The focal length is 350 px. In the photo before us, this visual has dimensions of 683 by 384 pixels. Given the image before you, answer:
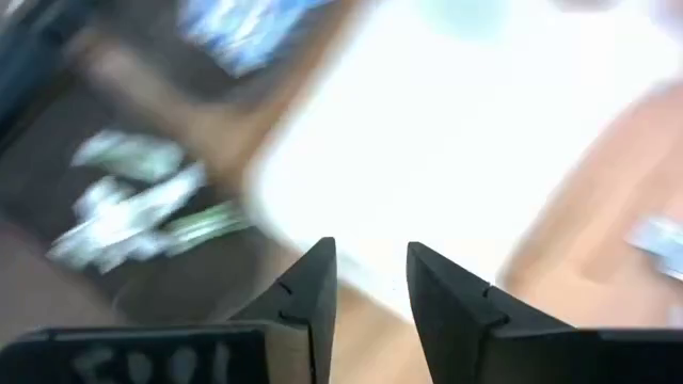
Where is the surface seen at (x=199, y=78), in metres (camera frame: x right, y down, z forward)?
(-0.098, -0.078, 0.232)

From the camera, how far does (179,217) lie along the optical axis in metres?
0.237

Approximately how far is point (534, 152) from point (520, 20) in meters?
0.093

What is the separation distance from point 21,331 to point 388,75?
0.308 m

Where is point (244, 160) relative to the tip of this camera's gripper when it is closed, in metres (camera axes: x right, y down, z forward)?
(-0.079, -0.042, 0.129)

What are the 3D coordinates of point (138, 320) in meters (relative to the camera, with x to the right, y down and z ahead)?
(-0.145, 0.089, 0.241)

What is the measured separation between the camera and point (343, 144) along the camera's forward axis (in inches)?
9.57

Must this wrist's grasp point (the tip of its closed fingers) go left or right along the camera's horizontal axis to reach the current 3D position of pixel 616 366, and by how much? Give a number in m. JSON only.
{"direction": "right", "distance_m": 0.019}

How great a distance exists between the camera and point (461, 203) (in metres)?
0.253

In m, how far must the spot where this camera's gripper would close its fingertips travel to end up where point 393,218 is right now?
0.143

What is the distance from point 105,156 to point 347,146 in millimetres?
164

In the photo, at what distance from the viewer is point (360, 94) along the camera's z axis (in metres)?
0.241

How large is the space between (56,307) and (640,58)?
452 millimetres

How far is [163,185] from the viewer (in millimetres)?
232

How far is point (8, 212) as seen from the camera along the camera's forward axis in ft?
0.756

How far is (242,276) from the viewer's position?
0.798 ft

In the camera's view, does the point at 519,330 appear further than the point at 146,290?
No

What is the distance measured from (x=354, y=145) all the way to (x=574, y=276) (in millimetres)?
196

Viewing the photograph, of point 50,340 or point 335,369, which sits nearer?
point 50,340

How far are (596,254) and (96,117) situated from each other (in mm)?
373

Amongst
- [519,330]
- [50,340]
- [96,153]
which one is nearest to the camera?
[50,340]

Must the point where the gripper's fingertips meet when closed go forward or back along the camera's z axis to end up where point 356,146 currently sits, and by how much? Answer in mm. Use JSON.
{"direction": "forward", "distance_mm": 135}

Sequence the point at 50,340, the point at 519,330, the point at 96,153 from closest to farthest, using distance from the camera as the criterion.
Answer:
the point at 50,340 < the point at 519,330 < the point at 96,153

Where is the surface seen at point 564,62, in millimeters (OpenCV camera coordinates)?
(158, -95, 247)

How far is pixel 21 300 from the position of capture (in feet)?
0.769

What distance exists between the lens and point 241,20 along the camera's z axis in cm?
21.0

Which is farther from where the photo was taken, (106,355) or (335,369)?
(335,369)
